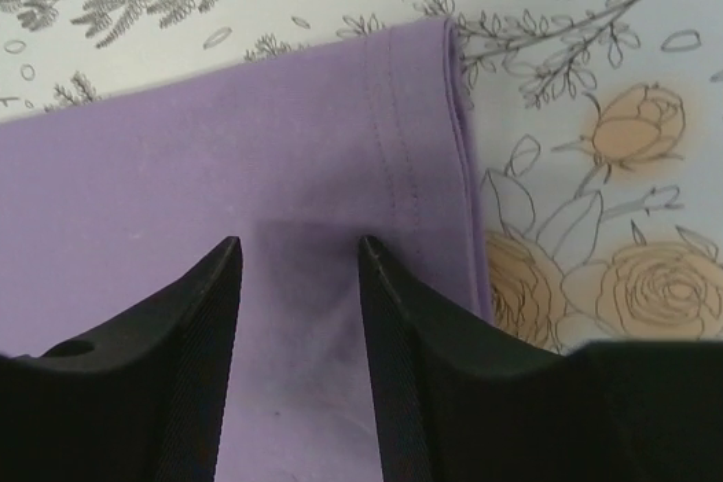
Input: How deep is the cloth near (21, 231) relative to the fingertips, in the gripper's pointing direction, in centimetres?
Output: 4.4 cm in the pointing direction.
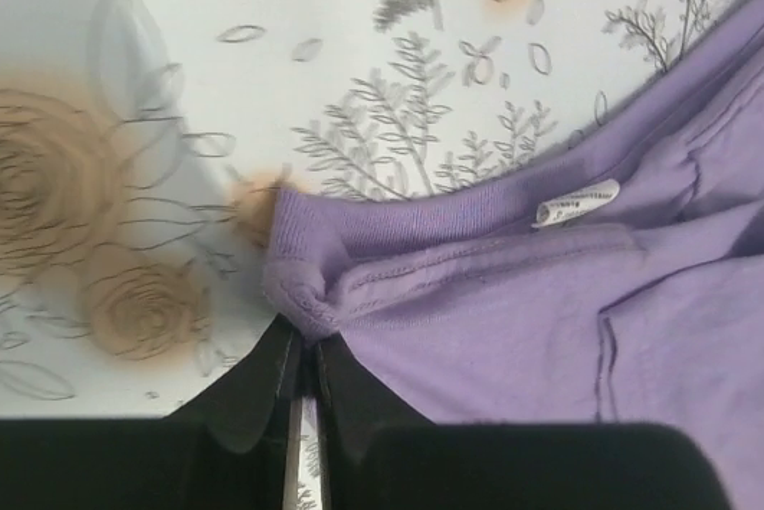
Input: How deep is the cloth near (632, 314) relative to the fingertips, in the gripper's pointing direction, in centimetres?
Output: 3.5 cm in the pointing direction.
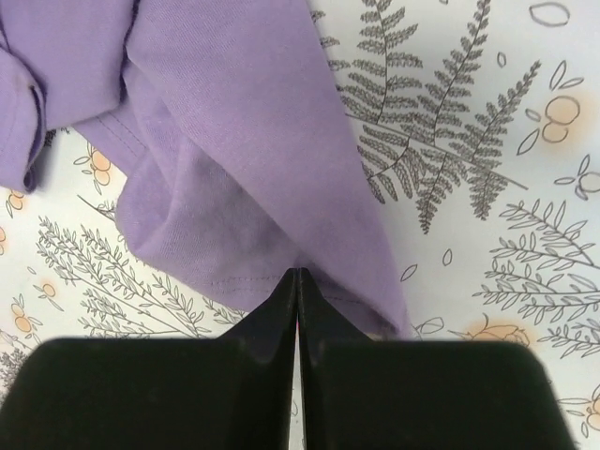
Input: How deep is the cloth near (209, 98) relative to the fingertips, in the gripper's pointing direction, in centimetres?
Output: 3.0 cm in the pointing direction.
